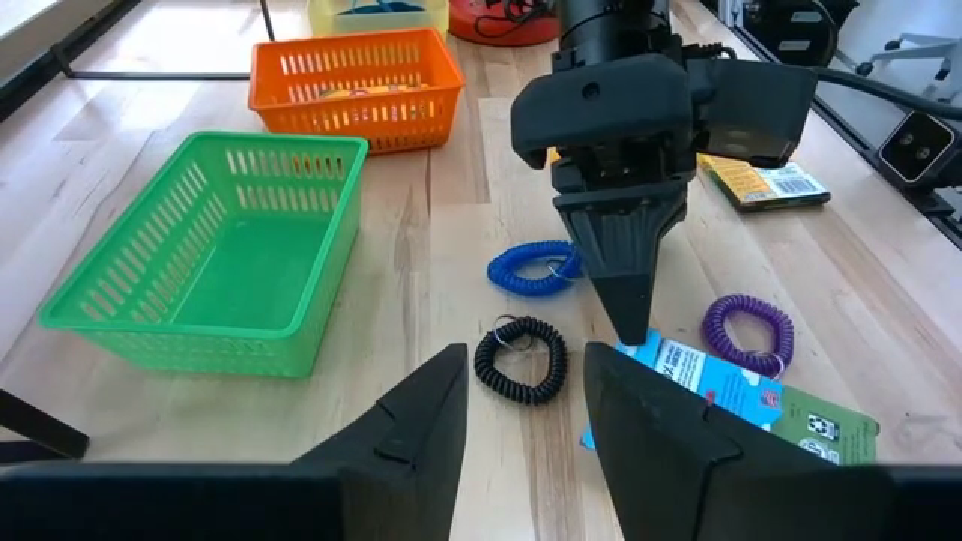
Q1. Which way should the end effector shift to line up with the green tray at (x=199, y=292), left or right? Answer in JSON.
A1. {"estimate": "left"}

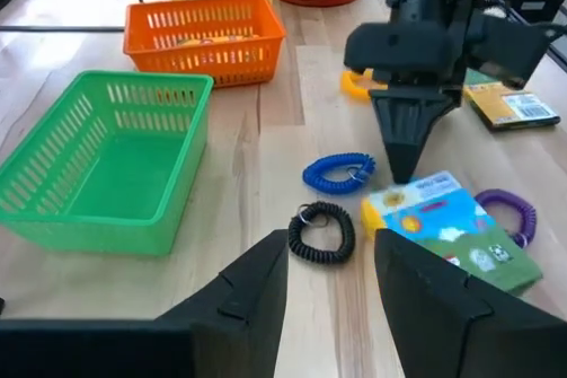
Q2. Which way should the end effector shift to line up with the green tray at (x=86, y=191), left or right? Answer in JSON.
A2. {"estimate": "left"}

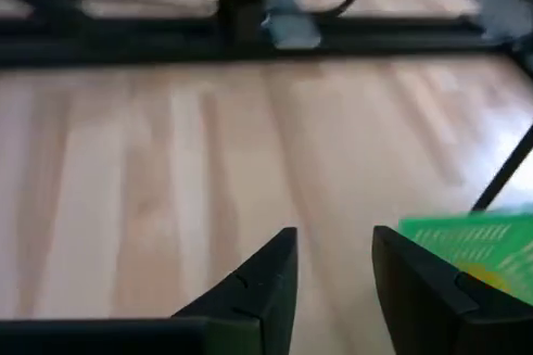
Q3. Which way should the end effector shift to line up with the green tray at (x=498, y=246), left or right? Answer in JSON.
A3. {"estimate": "right"}

